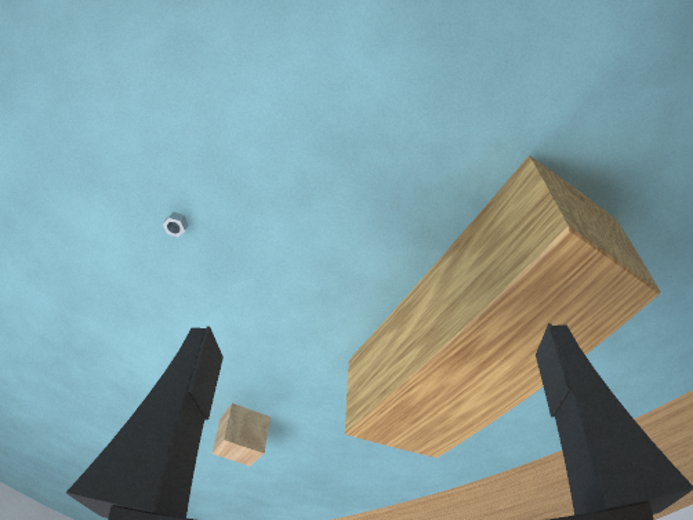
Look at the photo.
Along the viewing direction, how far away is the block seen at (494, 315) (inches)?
6.1
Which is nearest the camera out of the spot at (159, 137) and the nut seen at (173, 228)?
spot at (159, 137)
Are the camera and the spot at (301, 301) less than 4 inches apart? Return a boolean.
False
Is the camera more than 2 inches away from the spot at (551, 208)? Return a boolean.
True
